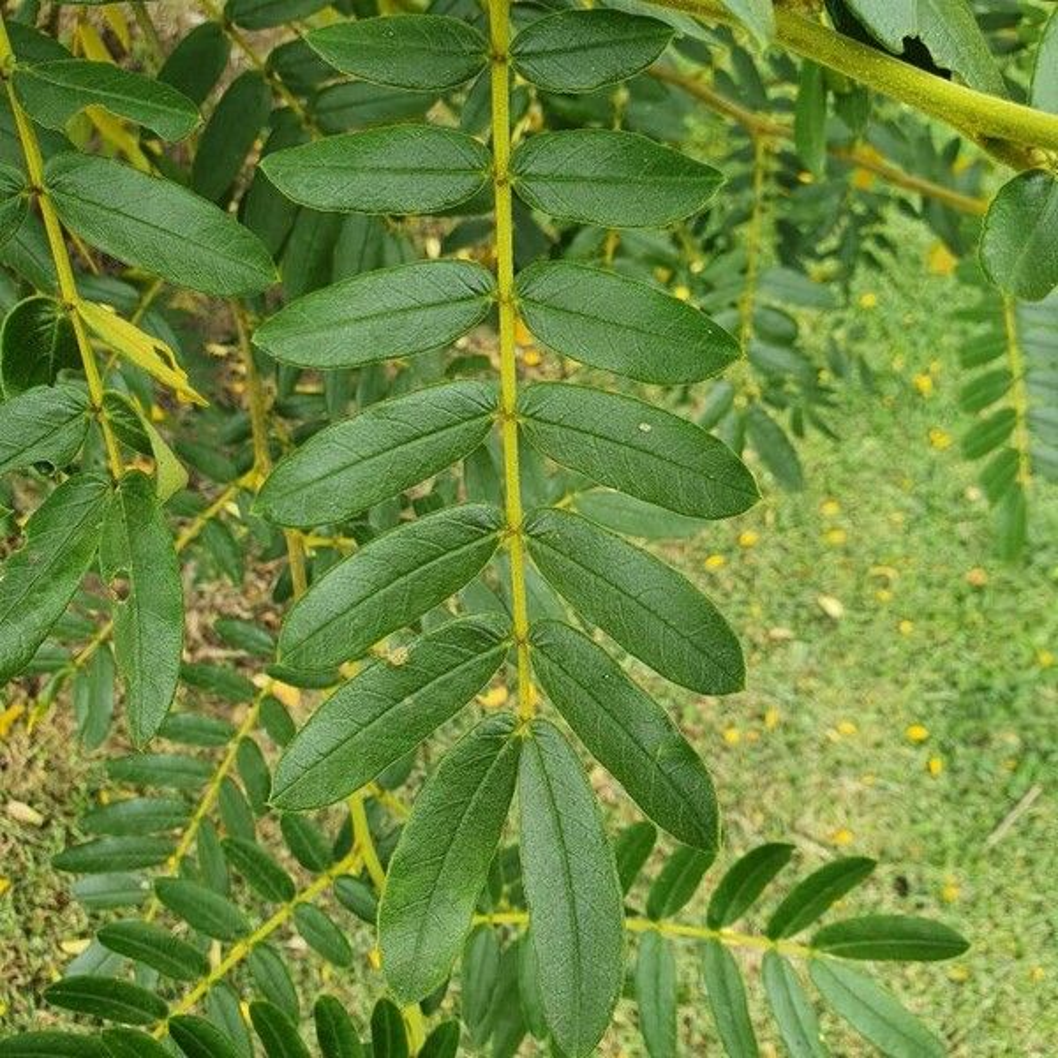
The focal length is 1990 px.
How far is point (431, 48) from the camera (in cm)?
37.2
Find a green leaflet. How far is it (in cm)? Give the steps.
Pixel: (447, 857)
Edge pixels: (397, 995), (496, 716)
Span in pixels = √((496 − 397)² + (995 − 716)²) = 296 px
Physical span ≈ 5.0 cm
Distance = focal length × physical span / span in pixels = 1990 × 5.0 / 296 = 33.6 cm
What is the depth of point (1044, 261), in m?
0.348
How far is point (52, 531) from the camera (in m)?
0.350
